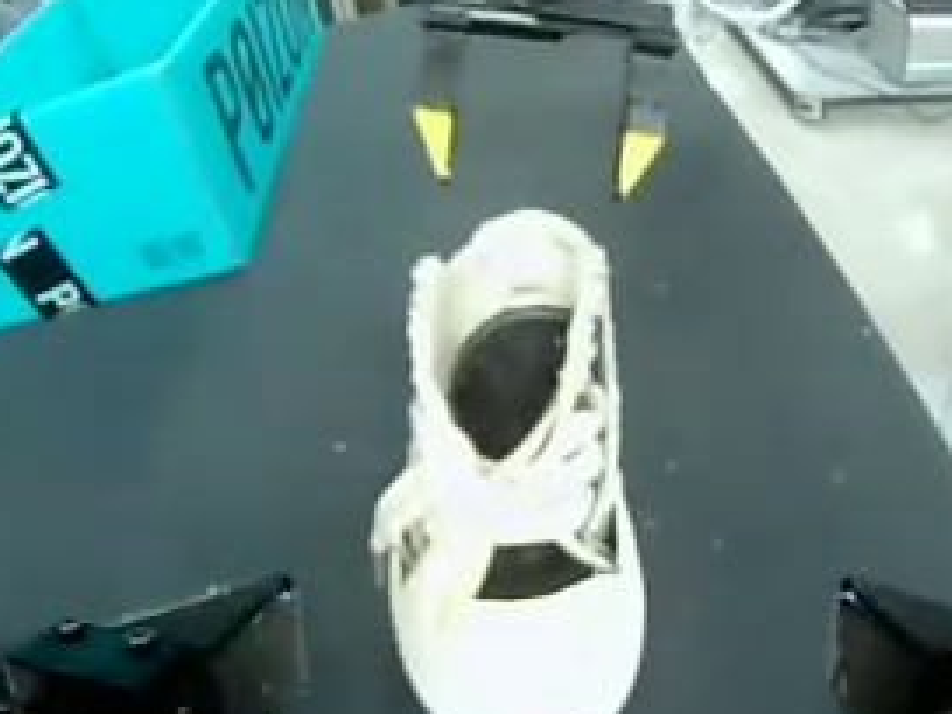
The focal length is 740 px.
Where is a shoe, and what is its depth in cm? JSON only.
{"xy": [498, 533], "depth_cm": 24.3}
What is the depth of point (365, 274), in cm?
45.0
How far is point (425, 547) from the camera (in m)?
0.244
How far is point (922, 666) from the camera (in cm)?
7.4
